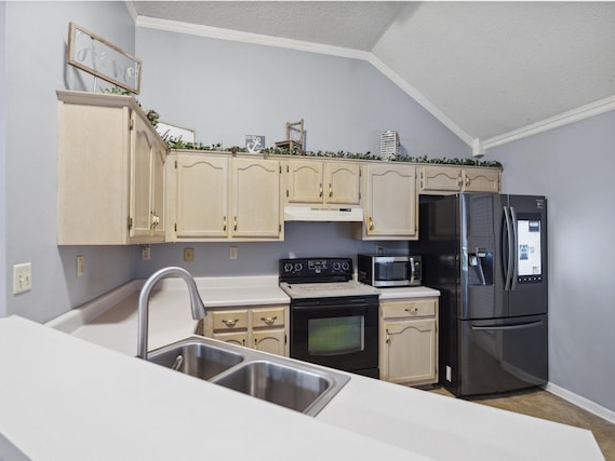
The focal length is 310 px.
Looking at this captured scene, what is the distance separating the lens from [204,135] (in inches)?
113

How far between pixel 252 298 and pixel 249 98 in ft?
6.33

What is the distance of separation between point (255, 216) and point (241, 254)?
49cm

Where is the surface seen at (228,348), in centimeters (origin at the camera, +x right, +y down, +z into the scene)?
(-33, 49, 128)

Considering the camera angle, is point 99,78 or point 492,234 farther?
point 492,234

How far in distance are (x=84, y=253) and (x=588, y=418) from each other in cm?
369

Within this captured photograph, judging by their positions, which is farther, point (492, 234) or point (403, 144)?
point (403, 144)

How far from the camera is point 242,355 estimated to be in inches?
47.5

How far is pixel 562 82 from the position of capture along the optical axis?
2388 mm

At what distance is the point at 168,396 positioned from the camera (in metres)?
0.52

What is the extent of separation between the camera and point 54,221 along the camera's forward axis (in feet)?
4.53

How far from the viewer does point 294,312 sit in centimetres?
240

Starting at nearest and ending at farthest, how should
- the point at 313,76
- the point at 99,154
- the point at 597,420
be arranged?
the point at 99,154
the point at 597,420
the point at 313,76

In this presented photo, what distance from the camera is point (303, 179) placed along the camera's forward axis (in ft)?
8.92

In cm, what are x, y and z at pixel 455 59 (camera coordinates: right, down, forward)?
(132, -152, 272)

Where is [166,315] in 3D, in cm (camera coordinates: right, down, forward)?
(-86, 52, 188)

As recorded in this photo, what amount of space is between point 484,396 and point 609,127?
7.76 feet

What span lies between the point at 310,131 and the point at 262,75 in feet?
2.36

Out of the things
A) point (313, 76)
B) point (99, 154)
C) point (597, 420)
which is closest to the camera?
point (99, 154)

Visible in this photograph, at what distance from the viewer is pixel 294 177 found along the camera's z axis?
8.87ft

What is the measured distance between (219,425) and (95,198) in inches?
54.0

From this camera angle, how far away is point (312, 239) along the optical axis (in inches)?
121

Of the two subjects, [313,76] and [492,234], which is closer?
[492,234]
